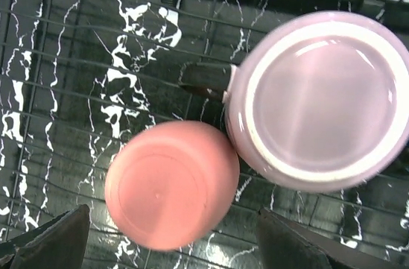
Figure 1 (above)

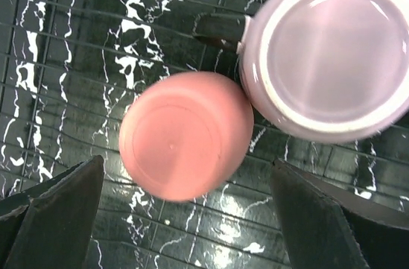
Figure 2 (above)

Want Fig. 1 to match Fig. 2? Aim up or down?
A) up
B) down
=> B
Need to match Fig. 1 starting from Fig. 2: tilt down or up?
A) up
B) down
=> A
